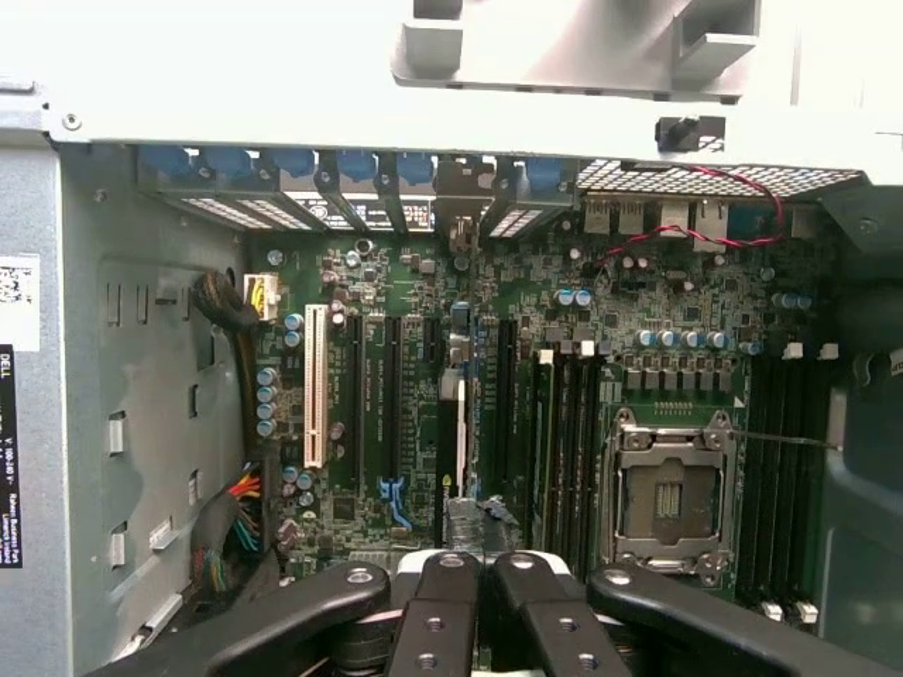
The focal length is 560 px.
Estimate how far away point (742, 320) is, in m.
0.31
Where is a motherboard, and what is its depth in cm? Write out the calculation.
Pixel: (553, 380)
Edge pixels: (258, 381), (752, 405)
Size in pixels = sqrt((752 - 258)**2 + (405 - 381)**2) = 495 px
Physical size ~ 27.4 cm
Depth = focal length * physical size / size in pixels = 560 * 27.4 / 495 = 31.0 cm
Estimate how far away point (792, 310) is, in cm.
30.9
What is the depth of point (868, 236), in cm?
24.9
